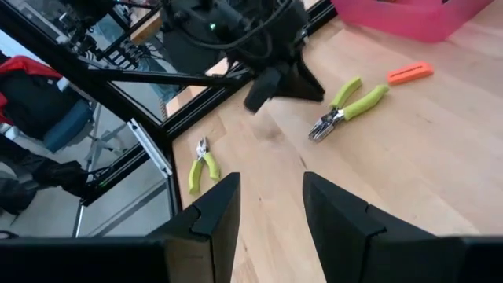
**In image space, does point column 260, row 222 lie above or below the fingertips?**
Below.

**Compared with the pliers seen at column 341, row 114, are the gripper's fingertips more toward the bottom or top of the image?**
Bottom.

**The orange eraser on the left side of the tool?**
No.

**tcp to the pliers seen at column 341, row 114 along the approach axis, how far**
28.5 cm.

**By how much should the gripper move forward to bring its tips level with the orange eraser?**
28.7 cm.

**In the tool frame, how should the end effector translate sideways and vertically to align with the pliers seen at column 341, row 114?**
Right: 12.9 cm / down: 4.6 cm.

